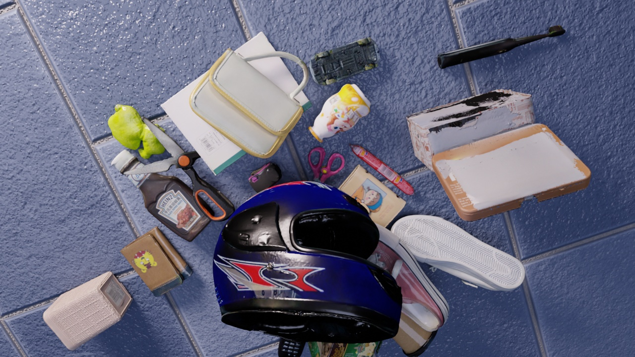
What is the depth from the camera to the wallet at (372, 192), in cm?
83.8
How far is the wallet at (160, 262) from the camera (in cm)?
86.0
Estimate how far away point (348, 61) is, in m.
0.744
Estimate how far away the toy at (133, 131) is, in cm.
78.8
